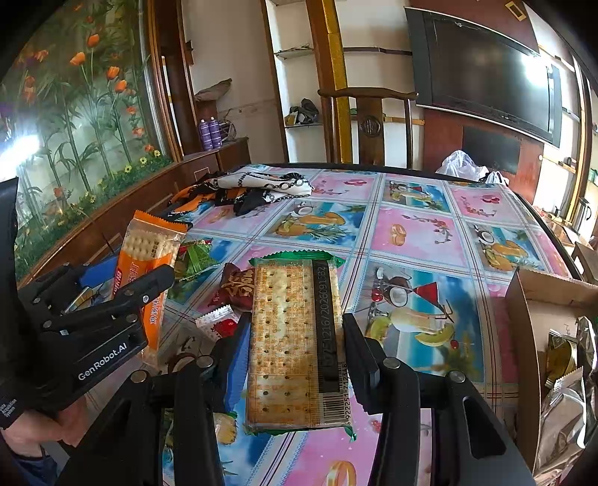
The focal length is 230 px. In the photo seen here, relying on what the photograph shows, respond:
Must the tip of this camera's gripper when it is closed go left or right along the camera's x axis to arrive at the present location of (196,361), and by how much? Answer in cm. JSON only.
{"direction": "left", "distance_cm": 3.8}

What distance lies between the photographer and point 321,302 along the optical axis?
115 millimetres

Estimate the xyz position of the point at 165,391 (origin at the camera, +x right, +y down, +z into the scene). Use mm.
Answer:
(-46, 47, 62)

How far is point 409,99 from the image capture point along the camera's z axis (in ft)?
2.451

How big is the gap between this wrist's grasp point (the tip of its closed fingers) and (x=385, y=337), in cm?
8.9

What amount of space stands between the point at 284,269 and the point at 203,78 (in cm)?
197.9

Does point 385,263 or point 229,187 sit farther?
point 229,187

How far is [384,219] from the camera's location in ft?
1.034

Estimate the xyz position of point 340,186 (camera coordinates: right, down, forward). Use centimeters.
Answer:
(9.1, -14.4, 43.9)

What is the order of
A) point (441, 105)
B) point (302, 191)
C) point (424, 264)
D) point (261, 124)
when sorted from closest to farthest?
point (424, 264)
point (302, 191)
point (441, 105)
point (261, 124)

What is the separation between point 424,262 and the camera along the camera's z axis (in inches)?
9.23

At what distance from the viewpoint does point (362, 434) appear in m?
0.113

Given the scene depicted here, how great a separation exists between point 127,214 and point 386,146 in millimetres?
1577

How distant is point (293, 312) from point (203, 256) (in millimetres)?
181

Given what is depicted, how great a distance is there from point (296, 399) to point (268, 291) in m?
0.057

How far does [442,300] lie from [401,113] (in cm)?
145.2

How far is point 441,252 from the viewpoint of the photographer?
24.4cm

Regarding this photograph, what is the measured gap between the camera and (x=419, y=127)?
113.3cm

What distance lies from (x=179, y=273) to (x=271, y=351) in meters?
0.227

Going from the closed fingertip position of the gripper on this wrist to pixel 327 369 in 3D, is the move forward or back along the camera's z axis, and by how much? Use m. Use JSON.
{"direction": "back", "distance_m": 0.038}

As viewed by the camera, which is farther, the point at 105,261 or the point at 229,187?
the point at 229,187

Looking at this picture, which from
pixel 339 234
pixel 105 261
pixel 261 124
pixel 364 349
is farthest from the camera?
pixel 261 124

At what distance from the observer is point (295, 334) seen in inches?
4.05

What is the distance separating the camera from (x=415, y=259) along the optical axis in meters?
0.240

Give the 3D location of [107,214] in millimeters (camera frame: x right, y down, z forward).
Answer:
(-880, -203, 792)

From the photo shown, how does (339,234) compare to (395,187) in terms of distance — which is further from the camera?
(395,187)

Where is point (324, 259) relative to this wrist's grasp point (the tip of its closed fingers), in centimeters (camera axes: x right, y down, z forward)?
(1.6, -3.6, 0.5)
